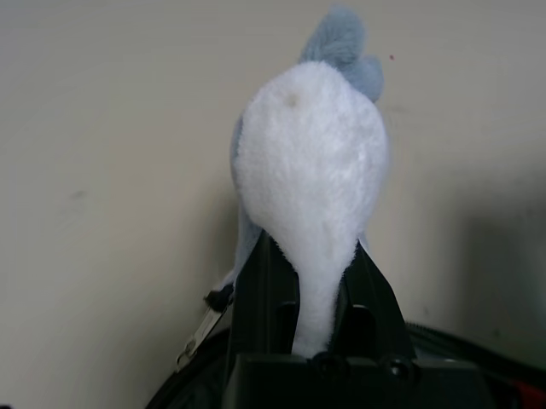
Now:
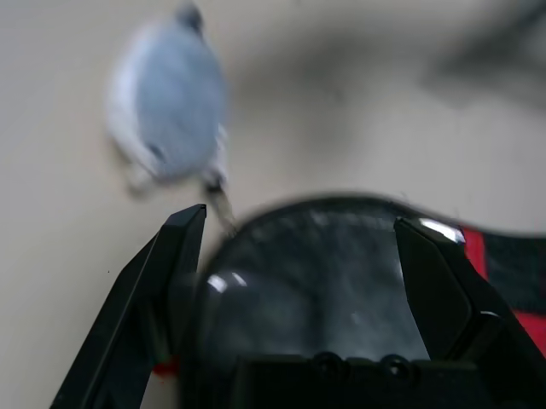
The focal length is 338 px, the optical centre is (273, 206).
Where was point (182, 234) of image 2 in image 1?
on the gripper
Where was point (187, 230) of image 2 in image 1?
on the gripper
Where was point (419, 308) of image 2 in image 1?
on the gripper
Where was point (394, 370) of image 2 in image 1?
on the gripper
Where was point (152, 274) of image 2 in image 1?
on the gripper
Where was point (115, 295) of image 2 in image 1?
on the gripper
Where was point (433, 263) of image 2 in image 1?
on the gripper
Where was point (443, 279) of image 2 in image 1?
on the gripper
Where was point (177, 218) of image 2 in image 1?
on the gripper
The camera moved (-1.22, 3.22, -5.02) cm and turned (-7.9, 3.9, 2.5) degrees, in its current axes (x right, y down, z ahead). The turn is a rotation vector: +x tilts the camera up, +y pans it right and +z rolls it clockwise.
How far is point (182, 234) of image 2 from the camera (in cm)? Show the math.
Same point in image 1: it moves with the camera, so can't triangulate
Depth by eye ≈ 9.8 cm
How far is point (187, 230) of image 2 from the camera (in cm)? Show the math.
Same point in image 1: it moves with the camera, so can't triangulate
Depth by eye ≈ 10.1 cm
